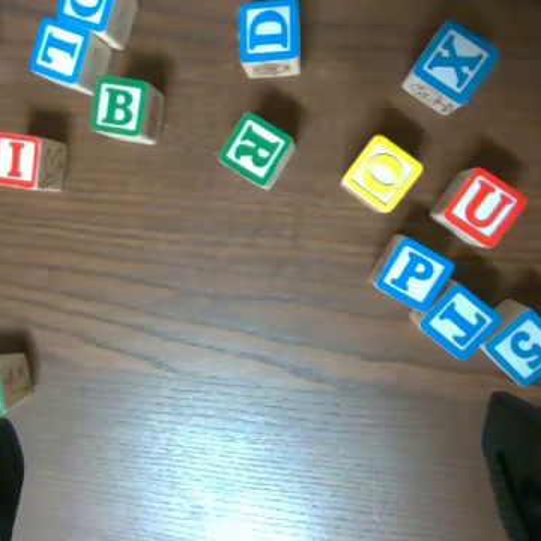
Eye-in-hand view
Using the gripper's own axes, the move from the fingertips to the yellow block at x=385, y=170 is 7 cm right, 1 cm up and 17 cm forward.
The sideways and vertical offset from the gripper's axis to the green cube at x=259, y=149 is 1 cm right and 2 cm up.
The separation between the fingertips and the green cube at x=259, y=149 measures 19 cm.
